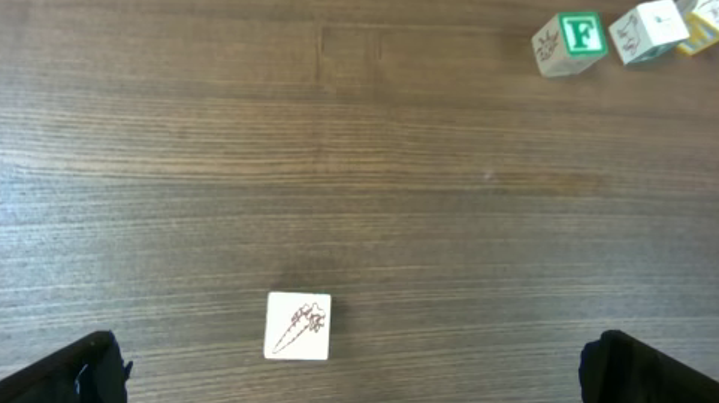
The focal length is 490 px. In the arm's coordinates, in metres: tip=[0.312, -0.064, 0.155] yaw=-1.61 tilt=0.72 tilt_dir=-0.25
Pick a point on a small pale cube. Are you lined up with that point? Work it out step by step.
Small pale cube: at (707, 6)
Spot straight below the gripper: (304, 328)
Gap right in the picture ≈ 0.261 m
Gap up in the picture ≈ 0.207 m
Picture right, in the arm's axes = (cos(yaw), sin(yaw)) = (cos(-1.61), sin(-1.61)) = (-0.039, -0.999)
Picture up, in the arm's axes = (-sin(yaw), cos(yaw)) = (0.999, -0.039)
Move = gap right × picture right + gap up × picture up = 0.261 × (-0.039, -0.999) + 0.207 × (0.999, -0.039) = (0.197, -0.269) m
Goal = tip + move = (0.312, -0.064) + (0.197, -0.269) = (0.509, -0.333) m
Distance to move = √(0.197² + (-0.269)²) = 0.333 m
Lined up (within 0.02 m)? 0.333 ≥ 0.02, so no
